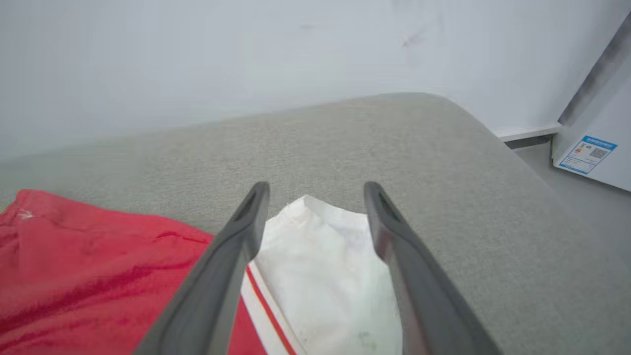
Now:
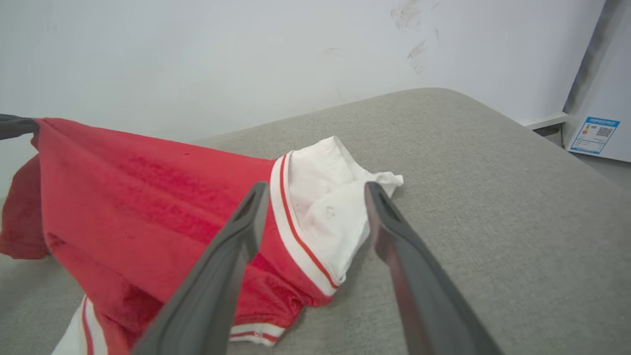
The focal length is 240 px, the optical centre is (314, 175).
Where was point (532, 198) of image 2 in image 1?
[538, 317]
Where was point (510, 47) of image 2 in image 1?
[520, 47]
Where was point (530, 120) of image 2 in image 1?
[522, 128]
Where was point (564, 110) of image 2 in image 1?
[559, 120]
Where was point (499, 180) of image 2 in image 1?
[498, 277]
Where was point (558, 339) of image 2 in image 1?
out of view
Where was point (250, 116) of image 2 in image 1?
[204, 101]
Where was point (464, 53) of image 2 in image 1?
[468, 49]
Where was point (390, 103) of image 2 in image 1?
[372, 115]
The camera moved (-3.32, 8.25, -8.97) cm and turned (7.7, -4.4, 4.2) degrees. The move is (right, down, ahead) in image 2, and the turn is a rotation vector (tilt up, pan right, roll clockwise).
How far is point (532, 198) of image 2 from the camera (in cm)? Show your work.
Match in image 1: (538, 317)
Lens distortion: too large to triangulate
Depth by eye ≈ 21.8 cm
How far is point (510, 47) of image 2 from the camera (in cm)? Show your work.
Match in image 1: (520, 47)
Lens distortion: too large to triangulate
Depth by eye ≈ 60.1 cm
